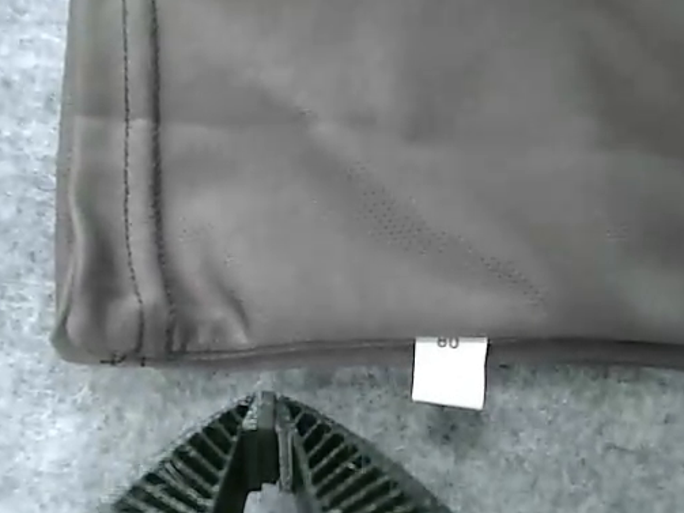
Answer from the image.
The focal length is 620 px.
1. how wide the white tag is? Answer in mm.
14
2. Along the viewing direction, how far away is the white tag? Answer in mm.
126
